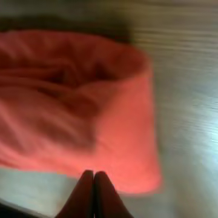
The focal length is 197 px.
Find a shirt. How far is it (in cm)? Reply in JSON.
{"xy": [41, 103], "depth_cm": 12.6}
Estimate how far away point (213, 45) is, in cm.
11.4
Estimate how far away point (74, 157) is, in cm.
13.7
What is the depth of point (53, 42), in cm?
13.2
